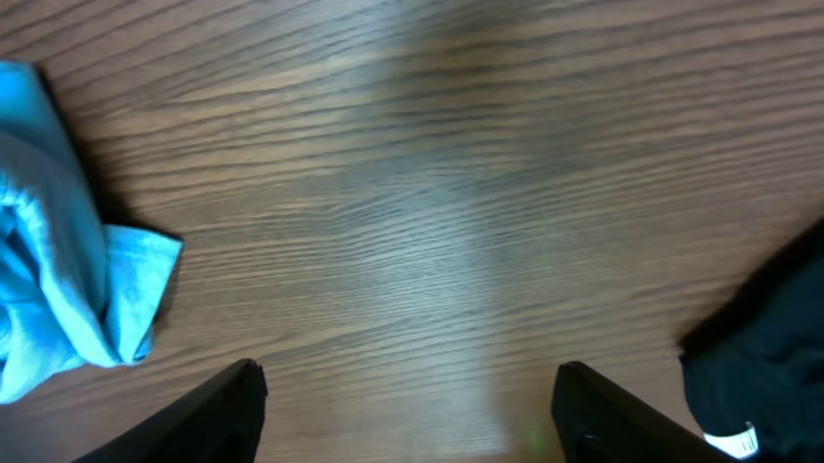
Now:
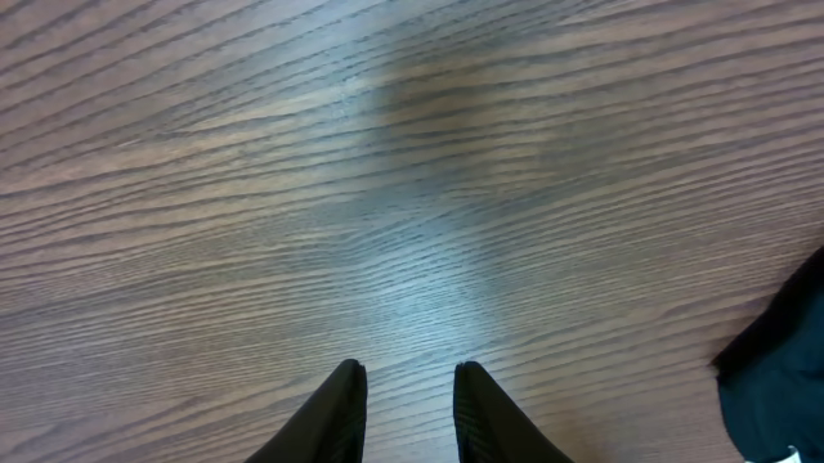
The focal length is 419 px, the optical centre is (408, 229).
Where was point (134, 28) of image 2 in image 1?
[122, 0]
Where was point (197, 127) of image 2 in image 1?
[185, 99]
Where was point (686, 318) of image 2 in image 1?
[654, 300]
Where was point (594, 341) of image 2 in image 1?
[563, 317]
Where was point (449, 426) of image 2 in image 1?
[427, 386]
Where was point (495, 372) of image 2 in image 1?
[468, 339]
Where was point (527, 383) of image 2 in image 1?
[499, 352]
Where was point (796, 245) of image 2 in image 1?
[766, 236]
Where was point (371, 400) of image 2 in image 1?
[351, 359]
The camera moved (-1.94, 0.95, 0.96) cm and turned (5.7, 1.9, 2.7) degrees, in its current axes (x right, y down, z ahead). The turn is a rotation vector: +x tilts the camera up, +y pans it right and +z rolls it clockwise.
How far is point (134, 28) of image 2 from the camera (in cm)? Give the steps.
Match in image 1: (122, 0)
Lens distortion: small
Corrected for the turn = (122, 0) rotated by (-5.7, -1.9, -2.7) degrees = (106, 60)
Parallax in y = 60 - 28 = 32 px
Pixels from centre = 60 - 229 = -169 px
Depth = (focal length × move down - pixels from centre × move ahead) / parallax = (419 × 0.95 - (-169) × 0.96) / 32 = (398.05 - (-162.24)) / 32 = 560.29 / 32 = 17.5 cm
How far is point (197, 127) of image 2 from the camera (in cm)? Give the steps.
Match in image 1: (185, 99)
Lens distortion: small
Corrected for the turn = (185, 99) rotated by (-5.7, -1.9, -2.7) degrees = (168, 152)
Parallax in x = 168 - 197 = -29 px
Pixels from centre = 168 - 408 = -240 px
Depth = (focal length × move right - pixels from centre × move ahead) / parallax = (419 × (-1.94) - (-240) × 0.96) / (-29) = (-812.86 - (-230.4)) / (-29) = -582.46 / (-29) = 20.1 cm
